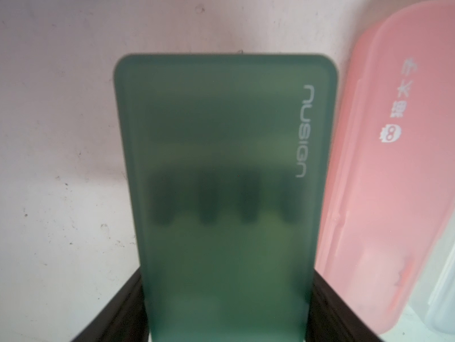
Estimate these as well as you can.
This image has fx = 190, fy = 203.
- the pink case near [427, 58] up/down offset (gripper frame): Up by 0.091 m.
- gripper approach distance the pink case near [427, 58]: 0.056 m.
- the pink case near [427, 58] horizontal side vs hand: Right.
